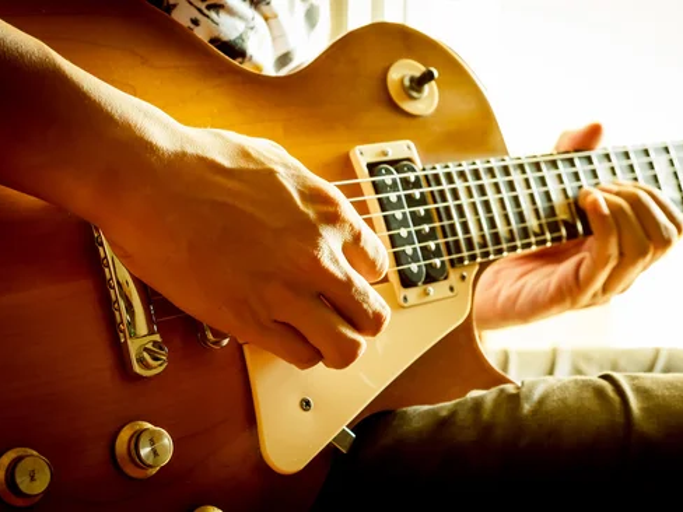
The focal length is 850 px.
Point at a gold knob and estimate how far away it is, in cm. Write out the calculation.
Pixel: (143, 449)
Endpoints: (118, 462), (170, 437)
Size in the image = sqrt((170 - 118)^2 + (462 - 437)^2) = 58 px
True size ≈ 2.6 cm
Depth = focal length * true size / size in the image = 850 * 2.6 / 58 = 38.1 cm
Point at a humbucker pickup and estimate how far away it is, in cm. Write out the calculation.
Pixel: (409, 224)
Endpoints: (389, 162), (427, 283)
Size in the image = sqrt((427 - 389)^2 + (283 - 162)^2) = 127 px
True size ≈ 7.0 cm
Depth = focal length * true size / size in the image = 850 * 7.0 / 127 = 46.9 cm
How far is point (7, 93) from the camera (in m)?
0.350
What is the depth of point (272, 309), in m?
0.377
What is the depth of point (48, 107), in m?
0.356
